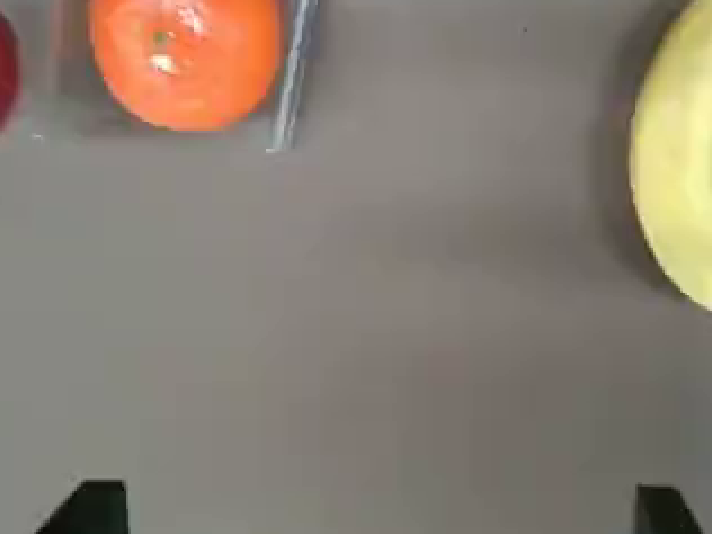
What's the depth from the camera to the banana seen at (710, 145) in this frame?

0.383 meters

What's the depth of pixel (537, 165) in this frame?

0.421 meters

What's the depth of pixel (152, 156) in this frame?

0.437 meters

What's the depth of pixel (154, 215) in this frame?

0.447 meters

